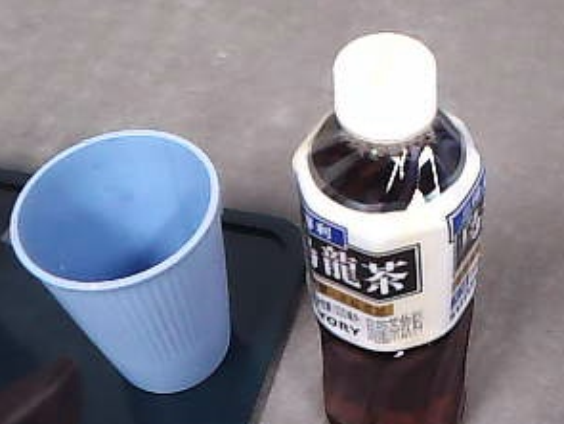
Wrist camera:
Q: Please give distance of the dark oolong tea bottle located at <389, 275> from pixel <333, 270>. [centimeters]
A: 1.9 cm
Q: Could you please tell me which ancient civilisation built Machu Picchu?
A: Machu Picchu was built by the Inca civilisation.
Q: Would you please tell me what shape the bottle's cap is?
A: The cap is a short cylinder with a round top.
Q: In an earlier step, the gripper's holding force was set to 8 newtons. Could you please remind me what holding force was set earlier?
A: 8 newtons
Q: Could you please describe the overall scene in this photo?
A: A light blue cup stands on a dark tray at the left, and a capped bottle of dark tea with a mostly white label stands to its right. Both are on a plain greyish surface.
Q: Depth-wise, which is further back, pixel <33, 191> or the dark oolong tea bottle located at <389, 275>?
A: pixel <33, 191>
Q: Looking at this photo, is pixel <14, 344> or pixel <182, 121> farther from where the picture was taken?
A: pixel <182, 121>
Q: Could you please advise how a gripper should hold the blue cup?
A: Gently, by its outer sides
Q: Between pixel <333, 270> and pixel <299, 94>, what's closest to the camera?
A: pixel <333, 270>
